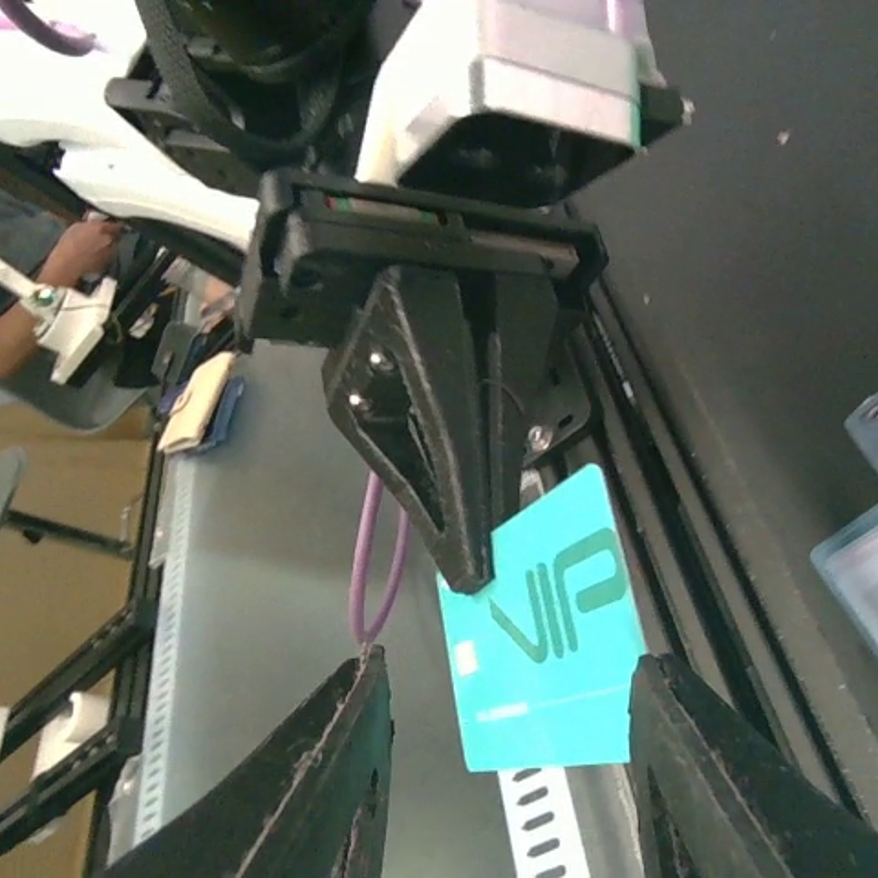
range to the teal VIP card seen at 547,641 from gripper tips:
0.056 m
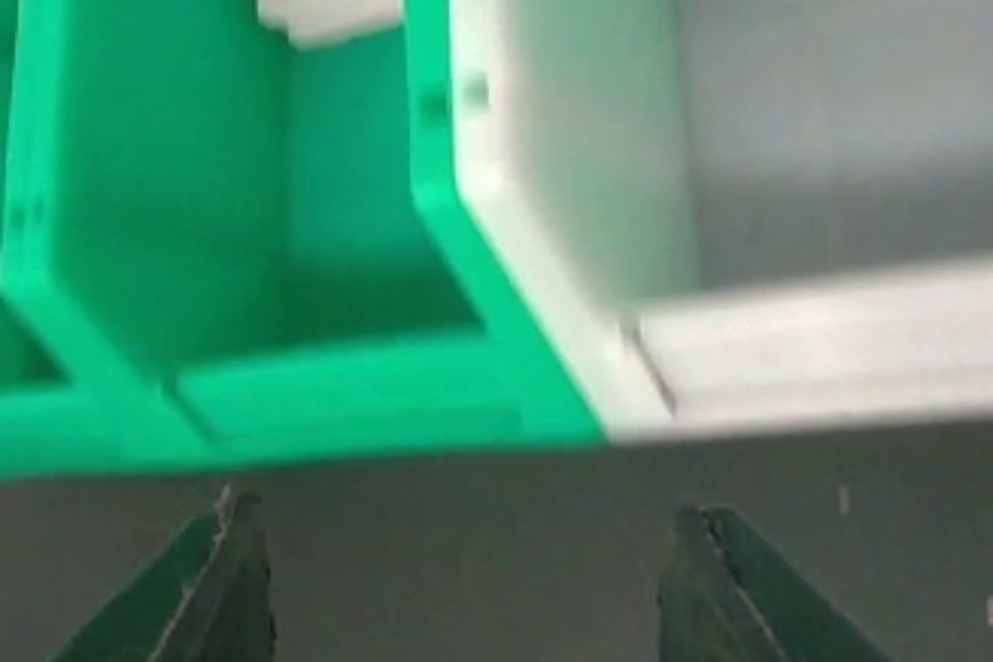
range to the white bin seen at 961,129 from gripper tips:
0.171 m
